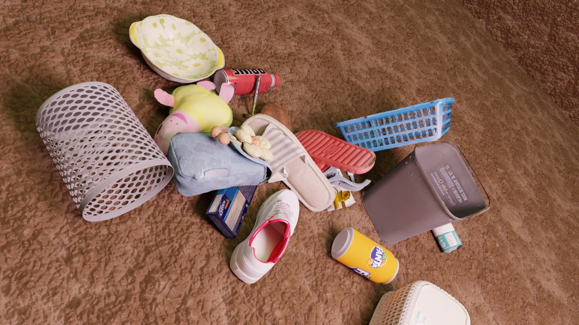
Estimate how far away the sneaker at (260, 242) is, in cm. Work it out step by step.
Edge pixels: (294, 193), (241, 280)
Real size parallel to the image plane: about 20.5 cm
Size in pixels = sqrt((294 - 241)^2 + (280 - 193)^2) = 102 px
Focal length: about 420 px
Depth = focal length * real size / size in pixels = 420 * 20.5 / 102 = 84.4 cm
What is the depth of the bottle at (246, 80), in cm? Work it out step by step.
Edge pixels: (213, 81), (280, 81)
Real size parallel to the image plane: about 16.8 cm
Size in pixels = 280 - 213 = 67 px
Depth = focal length * real size / size in pixels = 420 * 16.8 / 67 = 105.3 cm
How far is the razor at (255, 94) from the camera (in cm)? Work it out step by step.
Edge pixels: (260, 76), (245, 117)
Real size parallel to the image plane: about 10.7 cm
Size in pixels = sqrt((260 - 245)^2 + (117 - 76)^2) = 44 px
Depth = focal length * real size / size in pixels = 420 * 10.7 / 44 = 102.1 cm
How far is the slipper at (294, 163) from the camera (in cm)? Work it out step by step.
Edge pixels: (251, 116), (320, 211)
Real size parallel to the image plane: about 26.3 cm
Size in pixels = sqrt((320 - 251)^2 + (211 - 116)^2) = 117 px
Depth = focal length * real size / size in pixels = 420 * 26.3 / 117 = 94.4 cm
